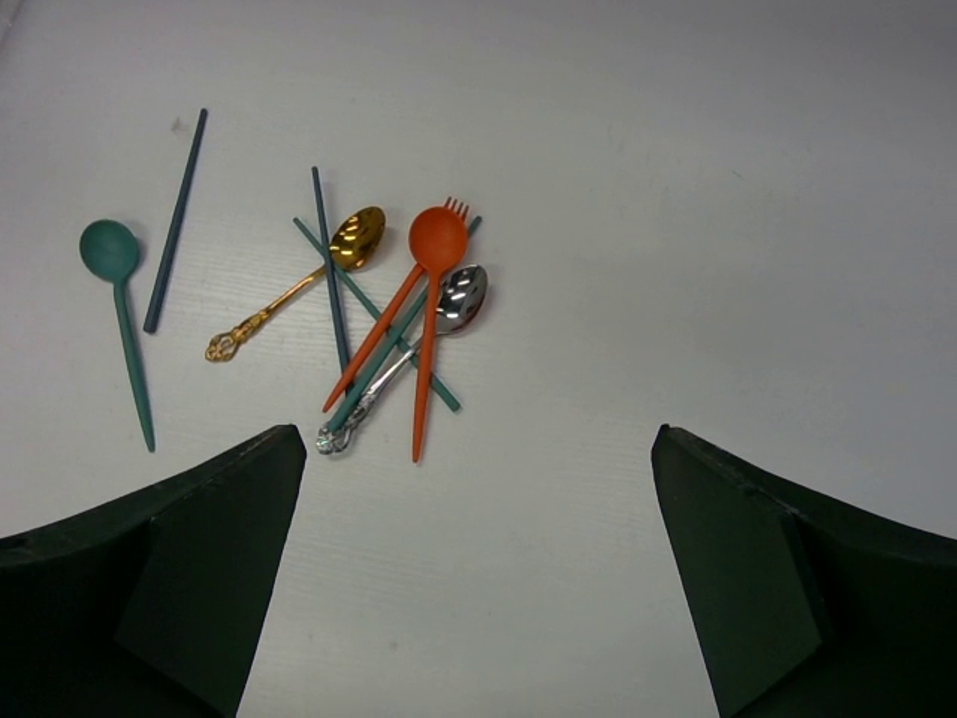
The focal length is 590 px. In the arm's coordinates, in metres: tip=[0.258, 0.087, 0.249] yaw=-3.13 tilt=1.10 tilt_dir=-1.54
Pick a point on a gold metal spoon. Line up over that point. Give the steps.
Gold metal spoon: at (356, 238)
Going straight down, the gripper lands at: (494, 478)
Gap right in the picture: about -0.094 m
Gap up in the picture: about 0.165 m
Picture right, in the arm's axes = (cos(yaw), sin(yaw)) = (cos(-3.13), sin(-3.13)) = (-1.000, -0.012)
Picture up, in the arm's axes = (-sin(yaw), cos(yaw)) = (0.012, -1.000)
Move = gap right * picture right + gap up * picture up = -0.094 * (-1.000, -0.012) + 0.165 * (0.012, -1.000) = (0.096, -0.164) m
New position = tip + move = (0.258, 0.087) + (0.096, -0.164) = (0.354, -0.077) m
Length of the move = sqrt(0.096^2 + (-0.164)^2) = 0.190 m
Lined up before moving (within 0.02 m)? 0.190 >= 0.02, so no
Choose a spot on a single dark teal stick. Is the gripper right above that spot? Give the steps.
Single dark teal stick: at (177, 217)
Going straight down, the gripper lands at: (494, 478)
Gap right in the picture: about -0.240 m
Gap up in the picture: about 0.195 m
Picture right, in the arm's axes = (cos(yaw), sin(yaw)) = (cos(-3.13), sin(-3.13)) = (-1.000, -0.012)
Picture up, in the arm's axes = (-sin(yaw), cos(yaw)) = (0.012, -1.000)
Move = gap right * picture right + gap up * picture up = -0.240 * (-1.000, -0.012) + 0.195 * (0.012, -1.000) = (0.242, -0.192) m
New position = tip + move = (0.258, 0.087) + (0.242, -0.192) = (0.500, -0.105) m
Length of the move = sqrt(0.242^2 + (-0.192)^2) = 0.309 m
Lined up (within 0.02 m)? 0.309 >= 0.02, so no
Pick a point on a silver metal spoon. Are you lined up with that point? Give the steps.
Silver metal spoon: at (461, 296)
Going straight down, the gripper lands at: (494, 478)
Gap right in the picture: about -0.021 m
Gap up in the picture: about 0.119 m
Picture right, in the arm's axes = (cos(yaw), sin(yaw)) = (cos(-3.13), sin(-3.13)) = (-1.000, -0.012)
Picture up, in the arm's axes = (-sin(yaw), cos(yaw)) = (0.012, -1.000)
Move = gap right * picture right + gap up * picture up = -0.021 * (-1.000, -0.012) + 0.119 * (0.012, -1.000) = (0.022, -0.119) m
New position = tip + move = (0.258, 0.087) + (0.022, -0.119) = (0.280, -0.032) m
Length of the move = sqrt(0.022^2 + (-0.119)^2) = 0.121 m
Lined up (within 0.02 m)? 0.121 >= 0.02, so no
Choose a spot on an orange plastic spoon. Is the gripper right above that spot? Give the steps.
Orange plastic spoon: at (435, 241)
Going straight down, the gripper lands at: (494, 478)
Gap right in the picture: about -0.039 m
Gap up in the picture: about 0.163 m
Picture right, in the arm's axes = (cos(yaw), sin(yaw)) = (cos(-3.13), sin(-3.13)) = (-1.000, -0.012)
Picture up, in the arm's axes = (-sin(yaw), cos(yaw)) = (0.012, -1.000)
Move = gap right * picture right + gap up * picture up = -0.039 * (-1.000, -0.012) + 0.163 * (0.012, -1.000) = (0.041, -0.163) m
New position = tip + move = (0.258, 0.087) + (0.041, -0.163) = (0.299, -0.076) m
Length of the move = sqrt(0.041^2 + (-0.163)^2) = 0.168 m
Lined up (within 0.02 m)? 0.168 >= 0.02, so no
